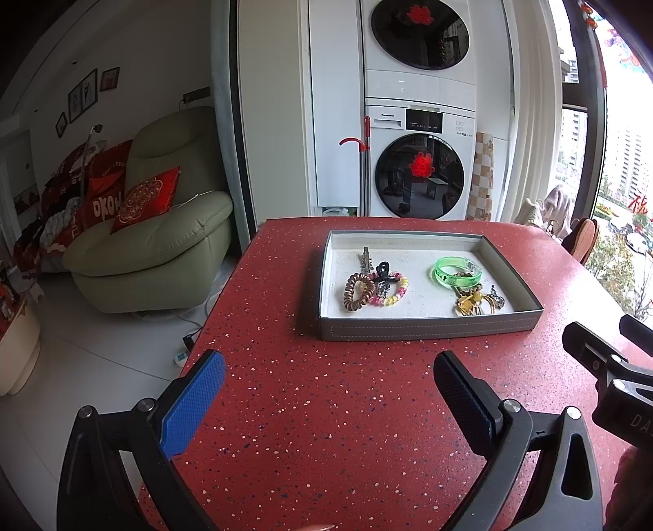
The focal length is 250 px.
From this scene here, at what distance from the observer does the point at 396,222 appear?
53.9 cm

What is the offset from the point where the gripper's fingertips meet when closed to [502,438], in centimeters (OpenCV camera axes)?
(5.1, 1.2, -8.1)

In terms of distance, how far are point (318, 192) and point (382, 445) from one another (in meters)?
1.324

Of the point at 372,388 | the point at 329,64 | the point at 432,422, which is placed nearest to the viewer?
the point at 432,422

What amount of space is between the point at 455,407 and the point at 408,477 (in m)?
0.128

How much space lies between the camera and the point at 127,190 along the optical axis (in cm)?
118.7

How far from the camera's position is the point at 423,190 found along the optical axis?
1242 millimetres

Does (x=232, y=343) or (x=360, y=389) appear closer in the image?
(x=360, y=389)

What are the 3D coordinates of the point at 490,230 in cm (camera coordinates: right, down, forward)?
(38.7, -11.7, 50.9)

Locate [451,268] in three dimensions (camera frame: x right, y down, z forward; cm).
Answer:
(19.9, -1.8, 37.8)

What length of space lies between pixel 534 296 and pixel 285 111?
0.998 m

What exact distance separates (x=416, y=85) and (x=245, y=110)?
81.7 centimetres

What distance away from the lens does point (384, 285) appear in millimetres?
338

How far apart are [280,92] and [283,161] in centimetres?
30.1

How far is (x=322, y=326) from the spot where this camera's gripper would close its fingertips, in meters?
0.133

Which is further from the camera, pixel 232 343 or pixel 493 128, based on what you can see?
pixel 493 128

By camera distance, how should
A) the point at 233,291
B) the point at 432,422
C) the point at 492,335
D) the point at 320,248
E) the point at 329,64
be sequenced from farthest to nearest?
the point at 329,64 > the point at 320,248 > the point at 233,291 > the point at 492,335 > the point at 432,422

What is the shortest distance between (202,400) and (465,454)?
210mm

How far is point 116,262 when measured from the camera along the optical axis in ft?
2.656

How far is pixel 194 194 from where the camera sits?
1.169m

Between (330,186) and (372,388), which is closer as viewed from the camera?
(372,388)

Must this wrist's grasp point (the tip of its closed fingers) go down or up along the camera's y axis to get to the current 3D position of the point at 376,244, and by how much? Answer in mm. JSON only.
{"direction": "up", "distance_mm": 95}

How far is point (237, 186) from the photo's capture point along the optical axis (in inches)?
40.86

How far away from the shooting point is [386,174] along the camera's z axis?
3.970ft

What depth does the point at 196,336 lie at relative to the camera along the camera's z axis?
94.1cm

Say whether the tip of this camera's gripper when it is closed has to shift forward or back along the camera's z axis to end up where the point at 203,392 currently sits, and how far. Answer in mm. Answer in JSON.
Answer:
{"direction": "back", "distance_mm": 46}

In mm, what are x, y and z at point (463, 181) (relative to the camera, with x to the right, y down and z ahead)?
(738, -542, 1178)
